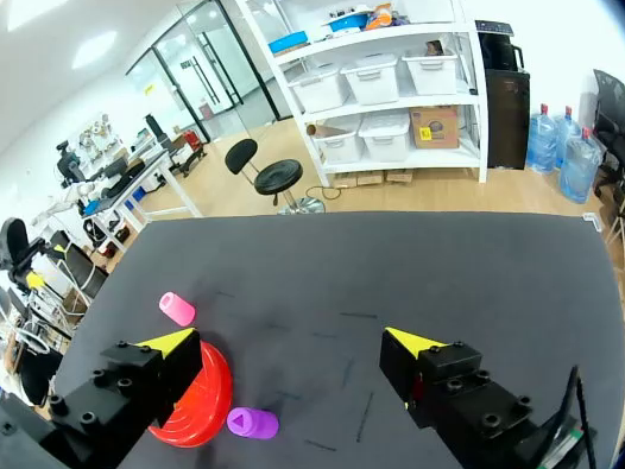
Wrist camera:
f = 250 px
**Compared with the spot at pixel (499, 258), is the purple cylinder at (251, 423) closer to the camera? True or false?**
True.

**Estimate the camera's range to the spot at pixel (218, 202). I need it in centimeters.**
228.1 centimeters.

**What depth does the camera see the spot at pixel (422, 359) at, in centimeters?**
7.0 centimeters.

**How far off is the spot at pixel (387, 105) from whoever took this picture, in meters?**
1.160 meters.

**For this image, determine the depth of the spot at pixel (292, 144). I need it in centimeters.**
256.0 centimeters.

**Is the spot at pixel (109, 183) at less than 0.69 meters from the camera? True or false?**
False.

